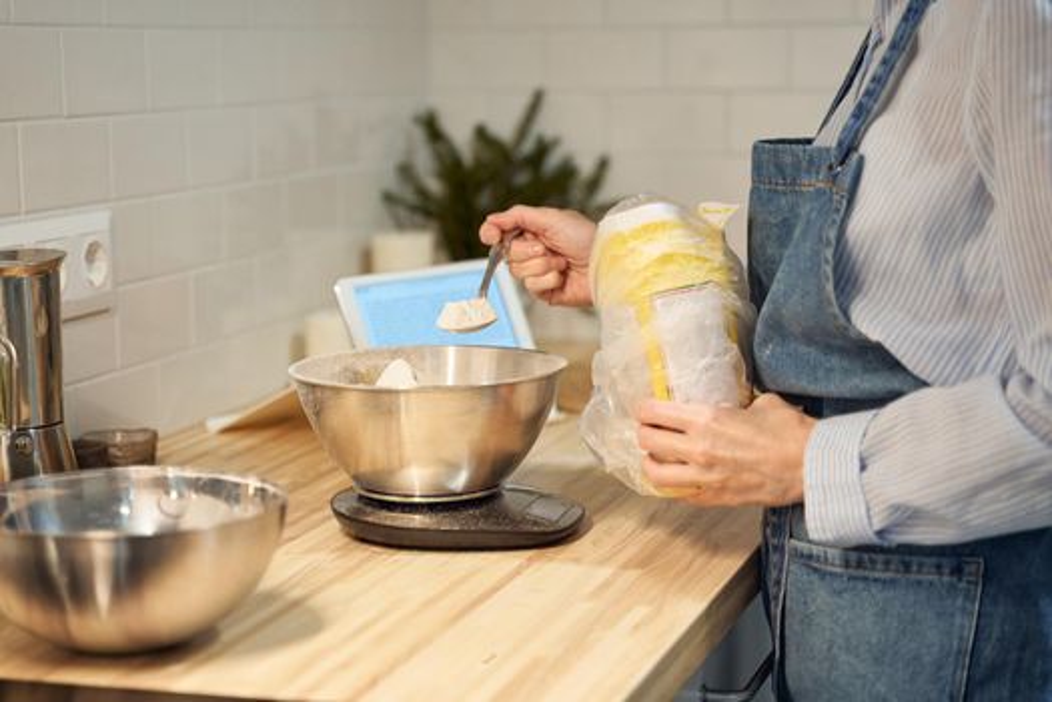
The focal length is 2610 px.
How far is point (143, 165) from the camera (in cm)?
266.5
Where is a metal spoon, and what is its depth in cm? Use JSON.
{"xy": [479, 303], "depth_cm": 251.2}
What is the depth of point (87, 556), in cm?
194.1
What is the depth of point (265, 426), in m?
2.782
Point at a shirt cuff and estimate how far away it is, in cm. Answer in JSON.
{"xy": [836, 482], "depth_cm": 210.3}
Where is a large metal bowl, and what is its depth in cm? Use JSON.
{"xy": [429, 418], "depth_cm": 227.9}
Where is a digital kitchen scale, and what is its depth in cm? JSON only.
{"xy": [461, 520], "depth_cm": 230.5}
